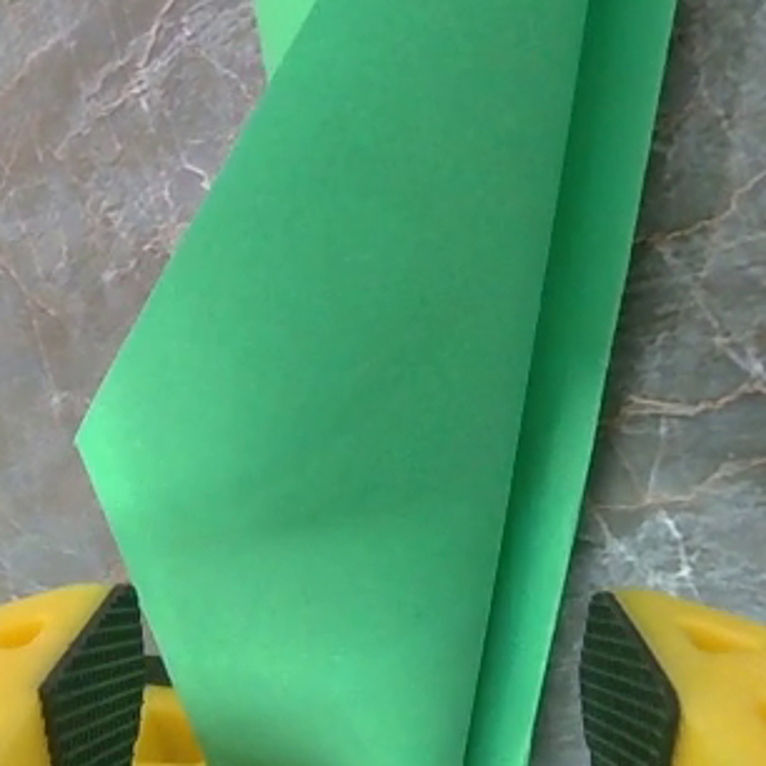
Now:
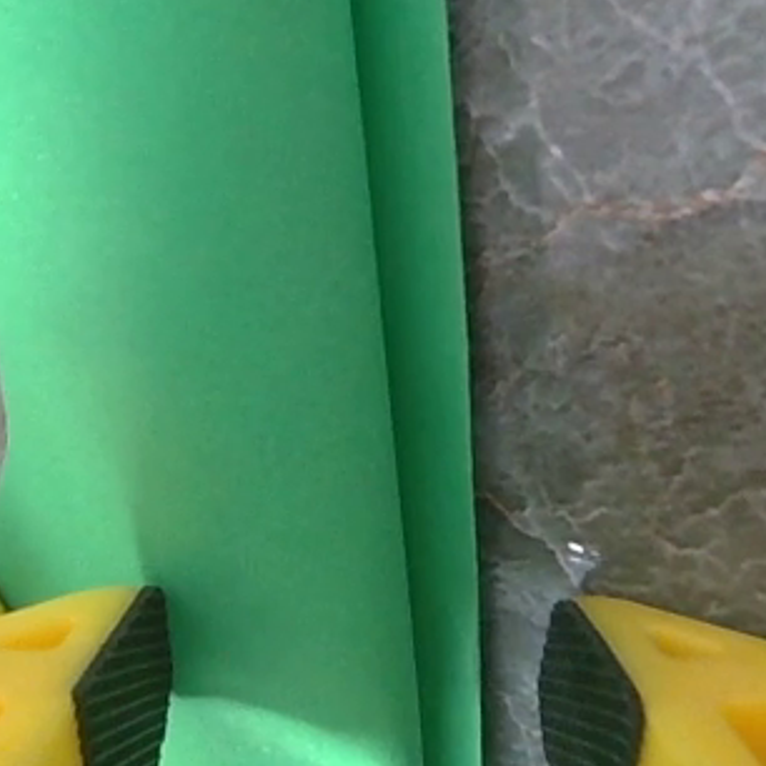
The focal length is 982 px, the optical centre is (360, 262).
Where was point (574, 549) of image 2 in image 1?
moved
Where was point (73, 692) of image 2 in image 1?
on the gripper
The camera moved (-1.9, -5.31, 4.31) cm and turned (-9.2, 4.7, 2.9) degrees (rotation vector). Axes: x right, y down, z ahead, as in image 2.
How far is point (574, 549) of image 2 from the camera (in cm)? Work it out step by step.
In image 1: it moved, so can't triangulate
Depth: about 8.9 cm
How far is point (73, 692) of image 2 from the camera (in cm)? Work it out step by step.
In image 1: it moves with the camera, so can't triangulate
Depth: about 7.1 cm
